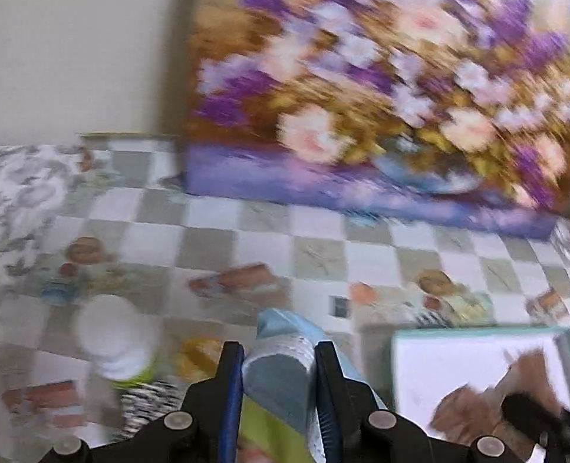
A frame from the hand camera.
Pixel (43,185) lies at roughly 449 mm from the camera.
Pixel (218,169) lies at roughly 445 mm from the camera.
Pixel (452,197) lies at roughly 467 mm from the camera.
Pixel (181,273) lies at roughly 386 mm from the camera.
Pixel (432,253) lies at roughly 453 mm from the camera.
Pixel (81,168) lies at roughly 478 mm from the camera.
